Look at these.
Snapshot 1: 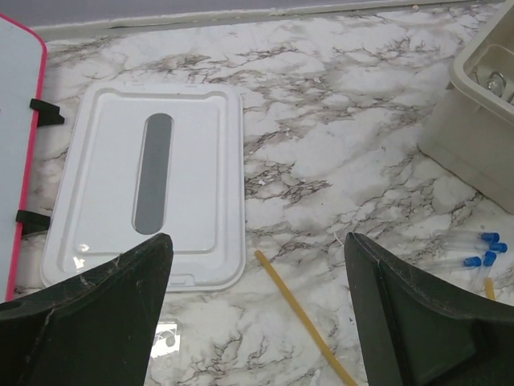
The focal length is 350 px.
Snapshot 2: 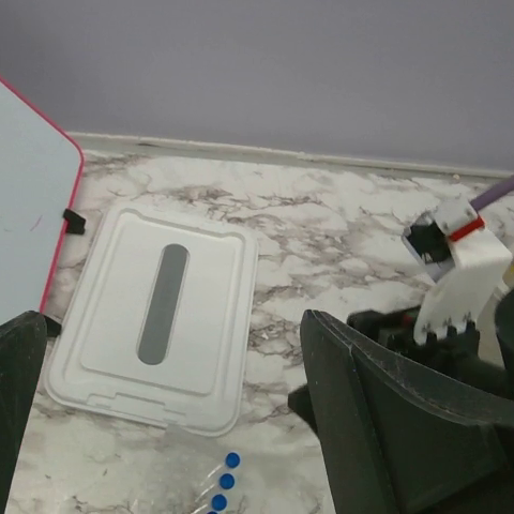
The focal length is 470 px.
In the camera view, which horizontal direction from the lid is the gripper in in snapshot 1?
Right.
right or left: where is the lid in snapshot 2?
Left.
